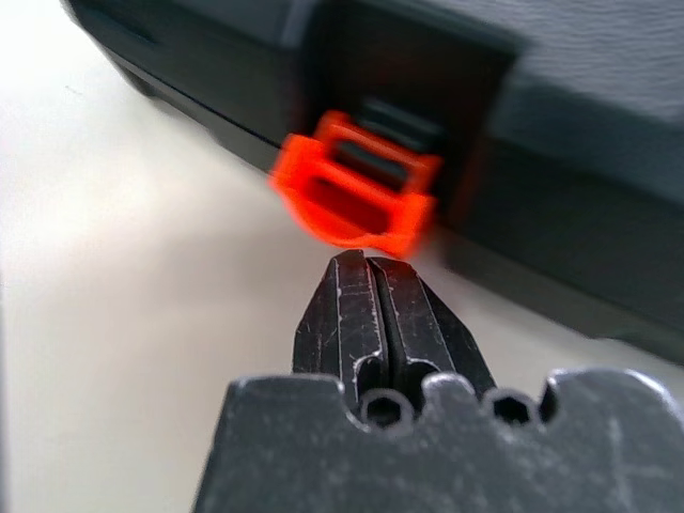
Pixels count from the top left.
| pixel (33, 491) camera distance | 10 centimeters |
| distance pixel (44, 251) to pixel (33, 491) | 7 centimeters |
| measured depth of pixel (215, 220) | 13 centimeters |
